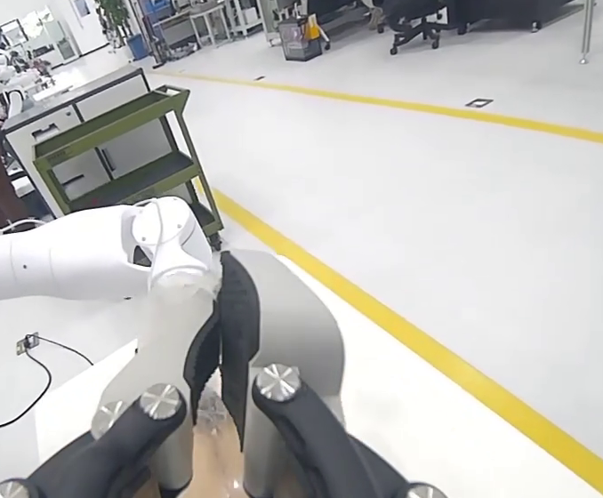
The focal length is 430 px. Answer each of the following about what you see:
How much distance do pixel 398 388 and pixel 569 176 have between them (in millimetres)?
1741

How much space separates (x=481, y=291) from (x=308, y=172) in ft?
4.258

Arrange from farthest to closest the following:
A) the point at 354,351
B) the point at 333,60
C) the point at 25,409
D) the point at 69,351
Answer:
the point at 333,60 → the point at 69,351 → the point at 25,409 → the point at 354,351

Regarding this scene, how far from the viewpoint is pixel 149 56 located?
6037mm

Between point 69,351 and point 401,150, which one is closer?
point 69,351

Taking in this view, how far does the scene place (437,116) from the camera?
2.712 meters

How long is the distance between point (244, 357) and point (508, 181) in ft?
7.040

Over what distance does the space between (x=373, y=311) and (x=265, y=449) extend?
5.002ft

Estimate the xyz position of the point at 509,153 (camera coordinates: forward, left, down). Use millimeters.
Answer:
(2215, -968, -440)

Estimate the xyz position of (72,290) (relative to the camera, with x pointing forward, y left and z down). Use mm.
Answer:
(468, 275, 51)

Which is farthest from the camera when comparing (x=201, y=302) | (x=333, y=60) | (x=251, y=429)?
(x=333, y=60)

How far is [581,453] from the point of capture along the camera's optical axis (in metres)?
1.053

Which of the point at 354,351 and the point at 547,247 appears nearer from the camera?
the point at 354,351

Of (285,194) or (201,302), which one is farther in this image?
(285,194)

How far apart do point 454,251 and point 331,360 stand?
1731 millimetres

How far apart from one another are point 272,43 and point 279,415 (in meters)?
5.618

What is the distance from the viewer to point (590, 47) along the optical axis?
119.95 inches

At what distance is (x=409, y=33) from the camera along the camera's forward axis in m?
3.897

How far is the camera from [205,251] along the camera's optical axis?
0.490 m

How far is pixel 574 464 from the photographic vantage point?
103.7 cm

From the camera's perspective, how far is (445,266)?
168.7 cm

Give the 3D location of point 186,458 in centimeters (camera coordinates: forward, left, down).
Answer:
(8.1, 2.4, 4.3)

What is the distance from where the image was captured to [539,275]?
1.546 metres
